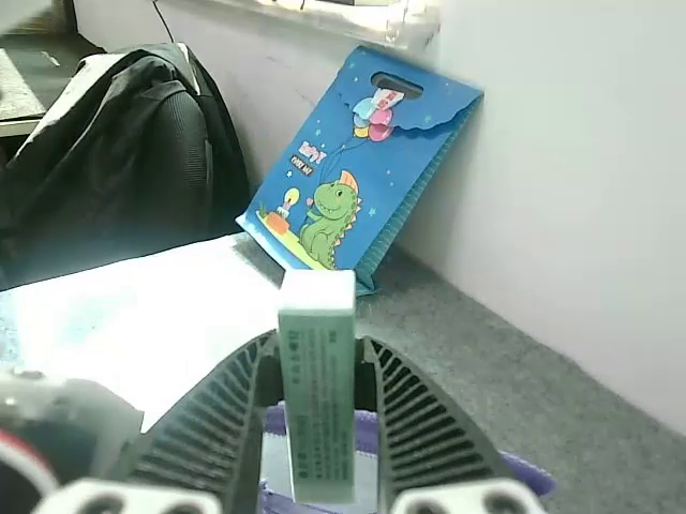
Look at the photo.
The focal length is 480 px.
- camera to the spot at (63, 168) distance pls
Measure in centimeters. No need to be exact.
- Roughly 75 cm.
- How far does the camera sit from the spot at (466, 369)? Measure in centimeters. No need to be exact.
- 44 cm from the camera.
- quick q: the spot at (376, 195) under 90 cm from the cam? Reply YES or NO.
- YES
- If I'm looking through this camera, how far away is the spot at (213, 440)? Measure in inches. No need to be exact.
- Roughly 3 in from the viewpoint.
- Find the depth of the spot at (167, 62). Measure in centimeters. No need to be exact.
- Approximately 75 cm.
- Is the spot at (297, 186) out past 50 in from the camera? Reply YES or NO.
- NO
